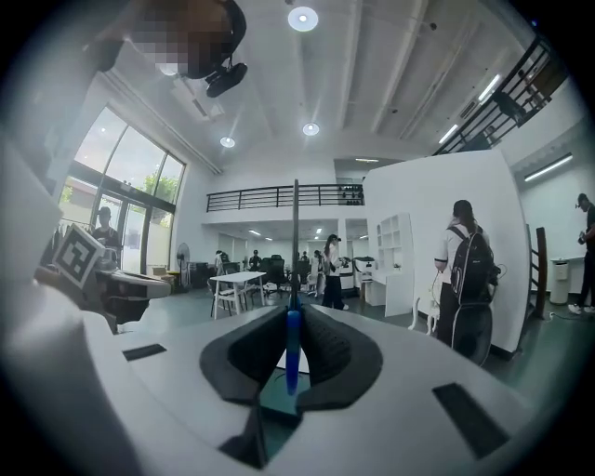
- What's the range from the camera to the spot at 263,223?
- 513.2 cm or so.
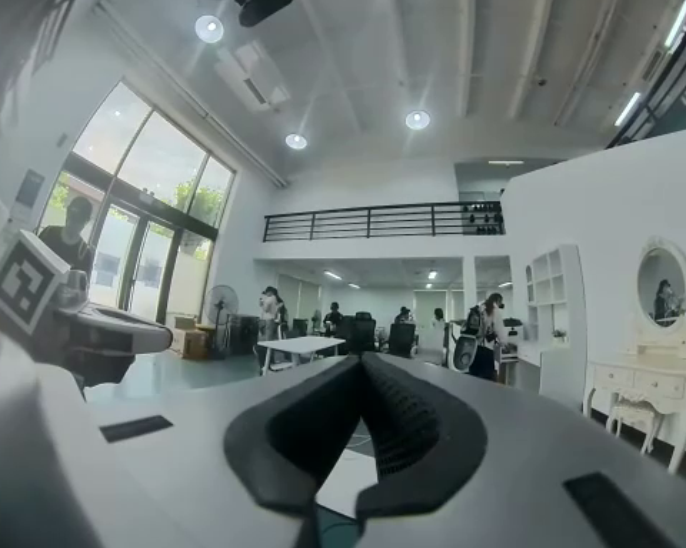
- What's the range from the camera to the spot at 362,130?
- 526.6 cm or so.
